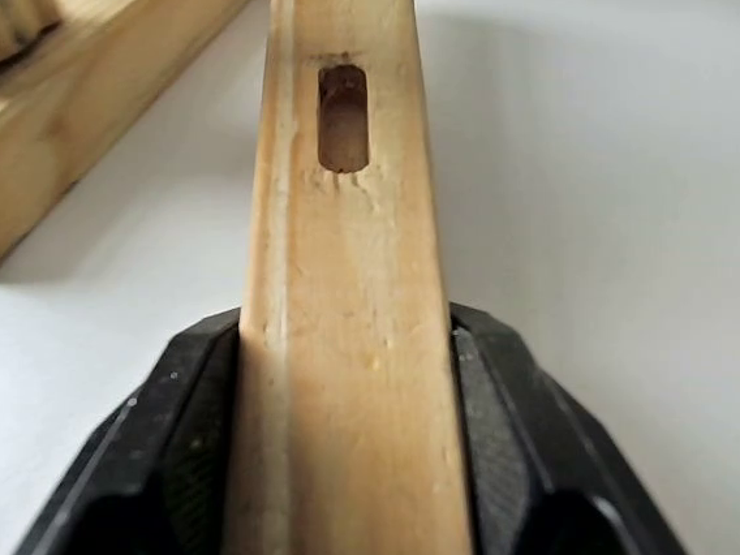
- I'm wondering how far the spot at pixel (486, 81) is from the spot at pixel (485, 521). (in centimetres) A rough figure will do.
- approximately 16 cm
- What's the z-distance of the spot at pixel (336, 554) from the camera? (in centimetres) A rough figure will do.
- approximately 6 cm
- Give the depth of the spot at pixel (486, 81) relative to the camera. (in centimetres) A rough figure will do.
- approximately 16 cm
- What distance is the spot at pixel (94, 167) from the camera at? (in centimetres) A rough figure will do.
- approximately 14 cm
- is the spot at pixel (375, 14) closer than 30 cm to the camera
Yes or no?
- yes
